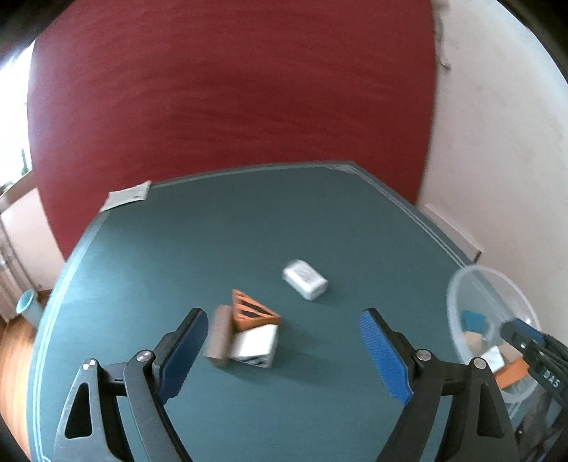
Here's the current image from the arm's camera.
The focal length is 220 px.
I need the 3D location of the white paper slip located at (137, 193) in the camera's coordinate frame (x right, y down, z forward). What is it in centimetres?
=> -39.3, -14.9, 48.3
